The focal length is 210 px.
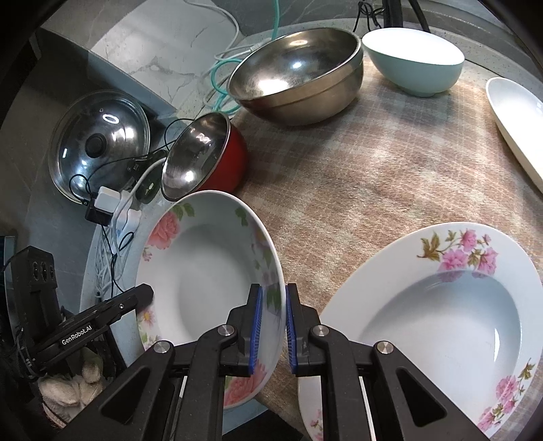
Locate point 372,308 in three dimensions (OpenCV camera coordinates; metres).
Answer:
(0.062, 0.045, 0.115)

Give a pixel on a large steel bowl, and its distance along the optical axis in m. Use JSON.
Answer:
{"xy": [298, 75], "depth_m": 0.189}

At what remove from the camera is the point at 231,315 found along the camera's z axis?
0.091 m

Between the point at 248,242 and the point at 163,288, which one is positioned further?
the point at 163,288

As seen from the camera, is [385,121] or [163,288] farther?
[163,288]

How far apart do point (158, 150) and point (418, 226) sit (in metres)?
0.498

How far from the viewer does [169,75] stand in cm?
31.2

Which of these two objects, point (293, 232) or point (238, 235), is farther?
point (293, 232)

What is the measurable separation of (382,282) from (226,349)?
0.097m

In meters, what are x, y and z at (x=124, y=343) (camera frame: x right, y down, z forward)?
(-0.336, 0.244, 0.341)

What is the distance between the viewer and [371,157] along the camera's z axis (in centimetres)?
15.8

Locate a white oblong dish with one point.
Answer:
[518,125]

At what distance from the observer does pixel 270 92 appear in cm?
20.0

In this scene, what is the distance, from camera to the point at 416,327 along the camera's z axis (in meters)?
0.108

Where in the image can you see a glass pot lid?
(99,142)

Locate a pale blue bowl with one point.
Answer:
(413, 61)

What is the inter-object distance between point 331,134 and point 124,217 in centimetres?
43.4

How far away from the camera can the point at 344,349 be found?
0.214ft

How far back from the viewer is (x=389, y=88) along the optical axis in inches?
6.41

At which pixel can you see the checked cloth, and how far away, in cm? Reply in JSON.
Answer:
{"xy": [373, 177], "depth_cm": 15.5}

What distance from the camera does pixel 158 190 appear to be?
1.276ft

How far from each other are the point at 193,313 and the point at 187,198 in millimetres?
103
